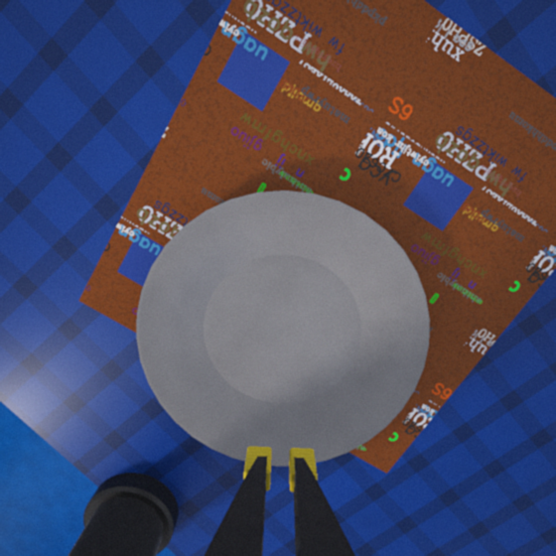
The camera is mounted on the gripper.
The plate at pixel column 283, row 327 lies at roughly 12.2 inches from the camera.
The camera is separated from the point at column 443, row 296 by 12.0 inches.
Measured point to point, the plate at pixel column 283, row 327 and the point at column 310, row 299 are 1.4 inches apart.
